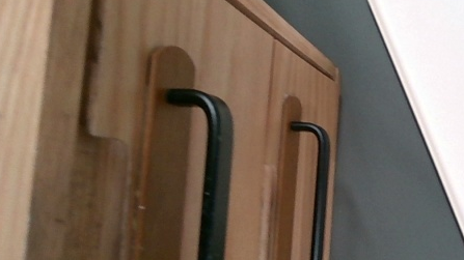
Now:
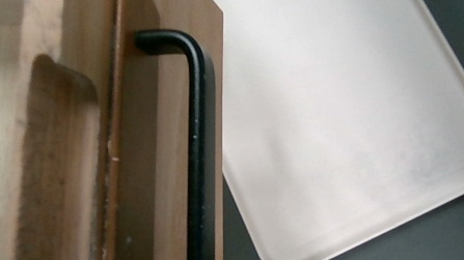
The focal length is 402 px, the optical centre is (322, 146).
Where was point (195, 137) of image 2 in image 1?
moved
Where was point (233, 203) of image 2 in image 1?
[450, 219]
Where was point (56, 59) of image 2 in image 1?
moved
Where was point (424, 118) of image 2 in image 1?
out of view
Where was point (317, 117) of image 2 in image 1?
out of view
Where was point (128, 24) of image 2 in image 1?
moved
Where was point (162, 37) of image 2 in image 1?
moved
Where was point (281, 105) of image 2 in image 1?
out of view
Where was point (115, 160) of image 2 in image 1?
moved
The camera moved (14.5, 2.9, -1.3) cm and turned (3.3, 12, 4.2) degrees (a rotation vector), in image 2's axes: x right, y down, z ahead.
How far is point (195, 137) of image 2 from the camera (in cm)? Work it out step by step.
In image 1: it moved, so can't triangulate
Estimated depth: about 14.9 cm
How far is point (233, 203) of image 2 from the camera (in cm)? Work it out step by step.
In image 1: (450, 219)
Lens distortion: small
Without the rotation = (450, 219) rotated by (-3.3, -12, -4.2) degrees = (368, 233)
Parallax in x = 368 - 233 = 135 px
Pixels from centre = 368 - 322 = 46 px
Depth = (focal length * move right - pixels from centre * move ahead) / parallax = (402 * 14.5 - 46 * (-1.3)) / 135 = (5829 - (-59.8)) / 135 = 5888.8 / 135 = 43.6 cm
